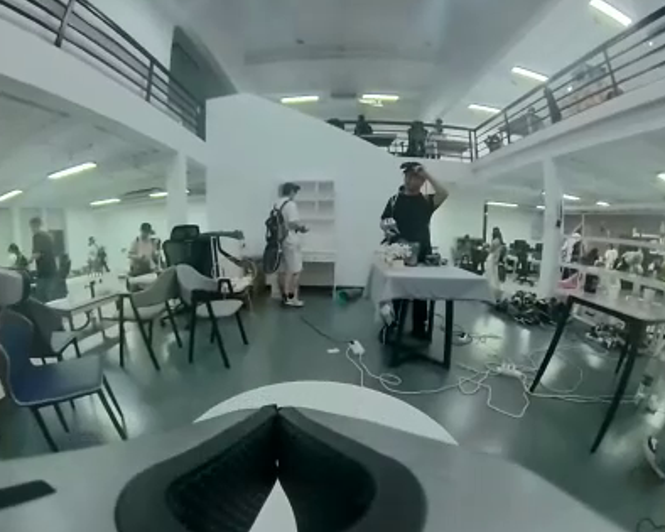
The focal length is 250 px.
closest to cam between the table at pixel (x=373, y=404) and pixel (x=140, y=134)? Tell me briefly.
The table at pixel (x=373, y=404).
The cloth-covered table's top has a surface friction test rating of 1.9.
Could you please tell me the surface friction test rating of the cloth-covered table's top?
The surface friction test rating of the cloth-covered table's top is 1.9.
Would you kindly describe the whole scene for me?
This is a bright, two-level room with white walls, a dark glossy floor and railings along the upper level. A person in dark clothing stands behind a cloth-covered table with one hand raised to their head, while another person with a backpack stands near a white shelf. Chairs are grouped on the left, white cables run across the floor, and more people are in the background.
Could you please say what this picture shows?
It shows a wide-angle view of a large, busy indoor workspace with people, tables, chairs and cables on the floor.
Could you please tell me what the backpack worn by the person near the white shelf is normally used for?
A backpack is normally used for carrying belongings on one's back.
